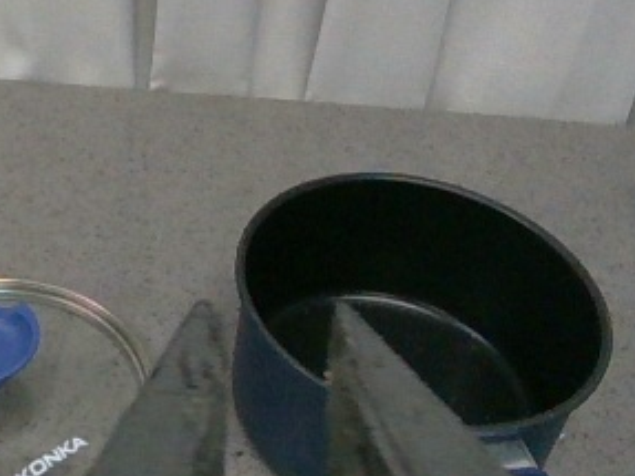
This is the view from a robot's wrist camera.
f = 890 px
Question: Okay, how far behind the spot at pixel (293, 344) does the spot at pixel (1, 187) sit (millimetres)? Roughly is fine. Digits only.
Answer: 85

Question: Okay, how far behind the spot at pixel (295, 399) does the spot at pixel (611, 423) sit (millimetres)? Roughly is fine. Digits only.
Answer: 116

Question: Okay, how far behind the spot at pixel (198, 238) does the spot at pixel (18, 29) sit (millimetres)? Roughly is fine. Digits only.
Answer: 98

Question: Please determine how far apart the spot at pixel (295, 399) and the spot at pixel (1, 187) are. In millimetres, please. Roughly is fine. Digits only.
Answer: 295

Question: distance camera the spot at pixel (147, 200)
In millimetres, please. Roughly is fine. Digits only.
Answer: 581

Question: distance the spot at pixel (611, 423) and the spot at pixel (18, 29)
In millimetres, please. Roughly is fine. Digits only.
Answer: 489

